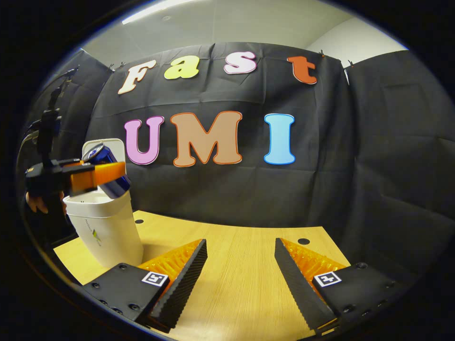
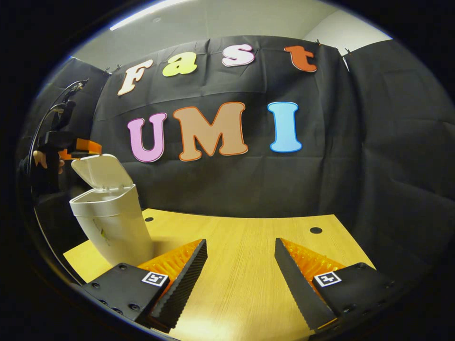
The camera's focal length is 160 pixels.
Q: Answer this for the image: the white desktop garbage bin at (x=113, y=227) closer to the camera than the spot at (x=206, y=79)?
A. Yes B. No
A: A
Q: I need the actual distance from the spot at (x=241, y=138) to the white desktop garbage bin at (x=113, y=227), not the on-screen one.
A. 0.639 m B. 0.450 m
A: A
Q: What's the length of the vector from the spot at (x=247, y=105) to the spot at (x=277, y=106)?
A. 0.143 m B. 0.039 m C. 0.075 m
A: A
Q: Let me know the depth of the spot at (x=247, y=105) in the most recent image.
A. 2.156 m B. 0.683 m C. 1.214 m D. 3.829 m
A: B
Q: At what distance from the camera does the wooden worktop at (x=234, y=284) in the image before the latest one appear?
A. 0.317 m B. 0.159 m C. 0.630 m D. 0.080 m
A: A
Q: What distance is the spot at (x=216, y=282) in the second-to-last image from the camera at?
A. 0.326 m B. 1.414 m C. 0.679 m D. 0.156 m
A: A
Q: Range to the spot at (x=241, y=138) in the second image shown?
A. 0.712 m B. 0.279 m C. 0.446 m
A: A
